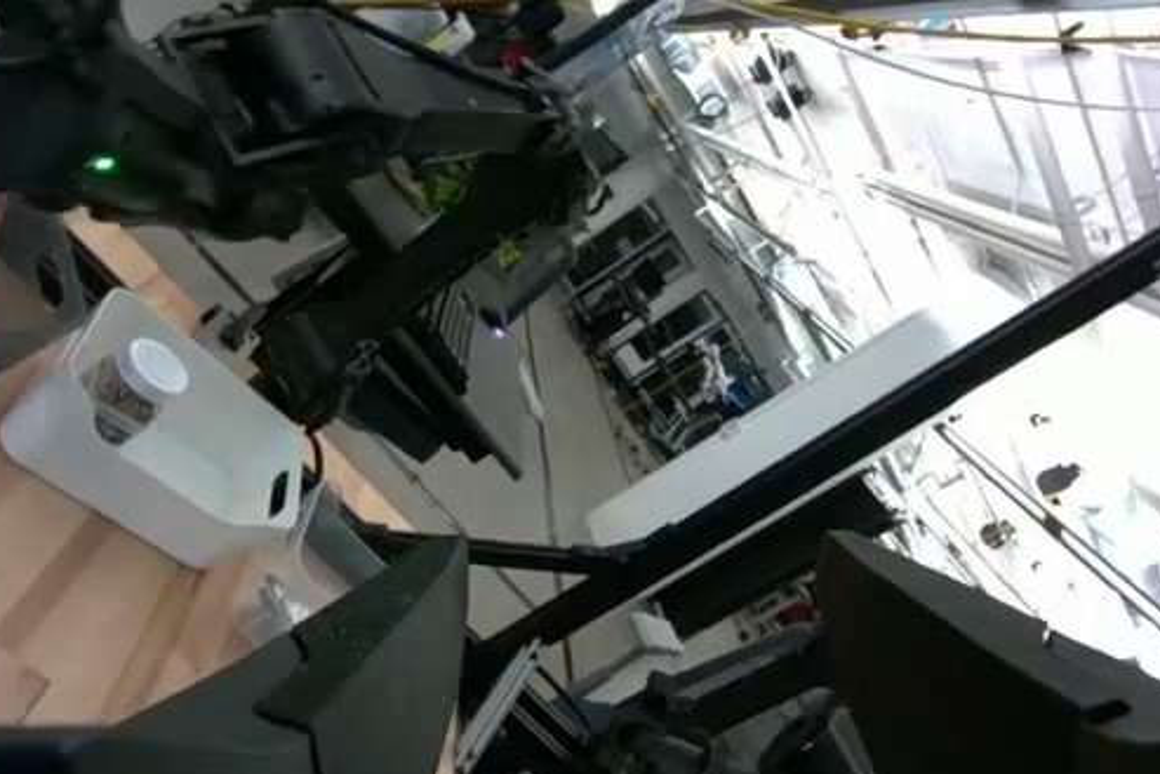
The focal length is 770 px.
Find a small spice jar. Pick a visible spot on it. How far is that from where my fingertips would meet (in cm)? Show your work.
Where the fingertips would meet: at (649, 564), depth ~ 11.0 cm
Small spice jar: at (140, 375), depth ~ 48.7 cm
Forward = object depth - fingertip depth = 48.7 - 11.0 = 37.7 cm
Right of the fingertips ~ -29.2 cm
Down from the fingertips ~ -5.5 cm
Total distance = sqrt(forward**2 + right**2 + down**2) = sqrt(37.7**2 + (-29.2)**2 + (-5.5)**2) = 48.0 cm
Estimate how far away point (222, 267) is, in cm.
277.1
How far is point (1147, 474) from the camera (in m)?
3.752
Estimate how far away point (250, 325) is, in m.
0.806
